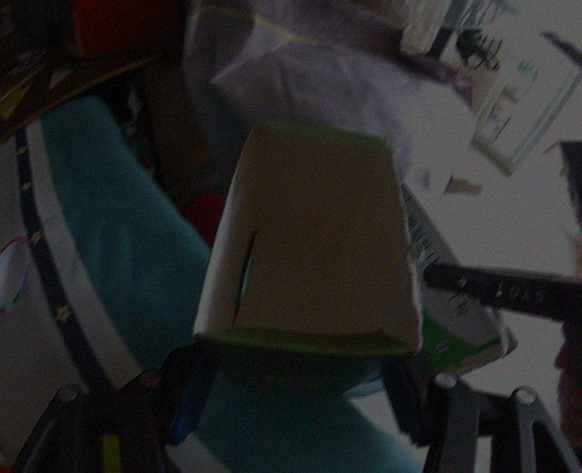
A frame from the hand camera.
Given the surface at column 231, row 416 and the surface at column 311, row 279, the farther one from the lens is the surface at column 231, row 416.
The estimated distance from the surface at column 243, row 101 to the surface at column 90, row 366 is forty centimetres.
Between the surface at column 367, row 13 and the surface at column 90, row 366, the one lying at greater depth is the surface at column 367, row 13.
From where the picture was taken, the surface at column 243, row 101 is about forty-one centimetres away.
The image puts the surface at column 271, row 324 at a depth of thirteen centimetres.
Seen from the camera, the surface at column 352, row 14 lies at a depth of forty-seven centimetres.
